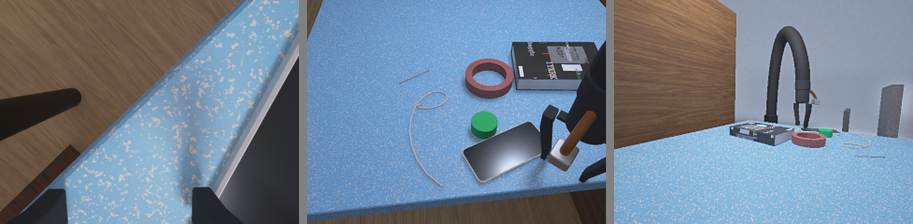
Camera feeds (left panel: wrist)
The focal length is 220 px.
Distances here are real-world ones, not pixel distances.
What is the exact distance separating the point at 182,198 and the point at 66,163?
900 mm

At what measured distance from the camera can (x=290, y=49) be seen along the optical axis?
0.104 metres

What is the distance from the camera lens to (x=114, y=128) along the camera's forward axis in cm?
11.1

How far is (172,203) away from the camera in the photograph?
11.7 centimetres

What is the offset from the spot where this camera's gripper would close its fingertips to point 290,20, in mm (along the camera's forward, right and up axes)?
(-4, 76, 90)

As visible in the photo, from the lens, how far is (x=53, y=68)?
3.340ft

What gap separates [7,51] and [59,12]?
29.2cm

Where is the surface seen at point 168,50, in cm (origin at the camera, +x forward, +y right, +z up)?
(102.8, 9.0, 28.2)

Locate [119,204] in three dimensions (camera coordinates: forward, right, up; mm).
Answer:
(116, -16, -48)

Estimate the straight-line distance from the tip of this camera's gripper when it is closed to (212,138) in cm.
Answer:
5.3

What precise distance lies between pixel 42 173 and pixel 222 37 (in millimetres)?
807

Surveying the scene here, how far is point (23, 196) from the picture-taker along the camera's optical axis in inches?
24.61

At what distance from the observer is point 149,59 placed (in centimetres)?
103.0

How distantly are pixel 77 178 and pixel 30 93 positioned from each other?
3.476 feet

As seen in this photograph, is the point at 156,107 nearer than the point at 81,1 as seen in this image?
Yes

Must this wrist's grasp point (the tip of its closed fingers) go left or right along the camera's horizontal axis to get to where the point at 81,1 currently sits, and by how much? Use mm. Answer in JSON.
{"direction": "left", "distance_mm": 292}

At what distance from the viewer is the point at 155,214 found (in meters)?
0.118

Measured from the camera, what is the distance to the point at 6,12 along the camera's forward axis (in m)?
0.972

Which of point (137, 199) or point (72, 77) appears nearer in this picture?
point (137, 199)

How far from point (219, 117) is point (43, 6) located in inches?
43.39

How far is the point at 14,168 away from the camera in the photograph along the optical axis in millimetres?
1084

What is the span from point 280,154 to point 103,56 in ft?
3.255

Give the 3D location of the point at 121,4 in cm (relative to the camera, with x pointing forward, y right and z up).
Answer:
(98.7, -12.6, 47.9)
